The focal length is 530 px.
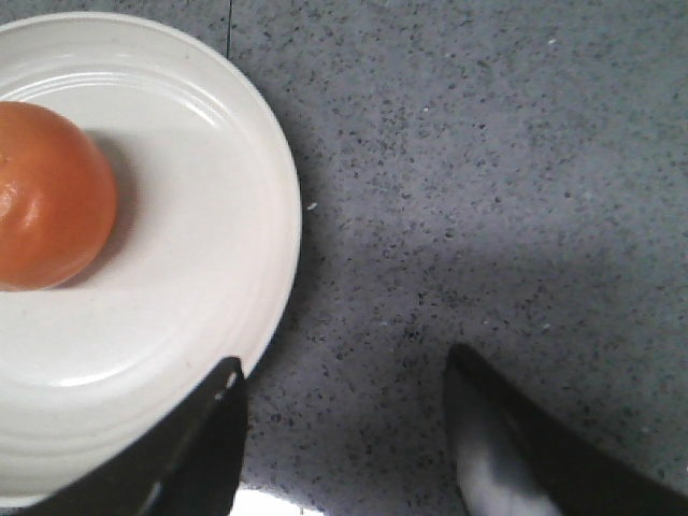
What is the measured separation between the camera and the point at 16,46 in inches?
9.31

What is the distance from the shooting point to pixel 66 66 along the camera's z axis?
243 millimetres

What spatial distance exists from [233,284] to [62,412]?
81mm

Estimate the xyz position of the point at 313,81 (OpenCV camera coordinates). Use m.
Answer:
(-0.013, -0.078, 0.252)

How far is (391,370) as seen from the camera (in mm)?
214

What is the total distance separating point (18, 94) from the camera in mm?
243

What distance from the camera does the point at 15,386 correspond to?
213 mm

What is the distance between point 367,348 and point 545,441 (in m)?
0.142

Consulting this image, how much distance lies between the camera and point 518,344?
0.707ft

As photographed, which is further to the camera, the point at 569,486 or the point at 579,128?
the point at 579,128

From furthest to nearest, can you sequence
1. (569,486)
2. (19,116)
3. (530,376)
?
(530,376) > (19,116) > (569,486)

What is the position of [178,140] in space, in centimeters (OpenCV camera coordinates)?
(-7.3, -4.7, 24.0)

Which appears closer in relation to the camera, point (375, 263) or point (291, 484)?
point (291, 484)

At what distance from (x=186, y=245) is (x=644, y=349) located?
192mm

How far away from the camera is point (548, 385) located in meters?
0.211

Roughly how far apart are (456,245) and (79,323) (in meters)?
0.160

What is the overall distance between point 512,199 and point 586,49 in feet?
0.284

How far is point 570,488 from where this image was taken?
0.064m

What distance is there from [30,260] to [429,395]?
15.5 centimetres

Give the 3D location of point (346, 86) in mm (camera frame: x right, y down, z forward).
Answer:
(3, -75, 251)

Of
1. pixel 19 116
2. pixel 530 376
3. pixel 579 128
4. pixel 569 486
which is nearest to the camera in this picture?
pixel 569 486

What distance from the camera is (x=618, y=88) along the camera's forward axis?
248 mm
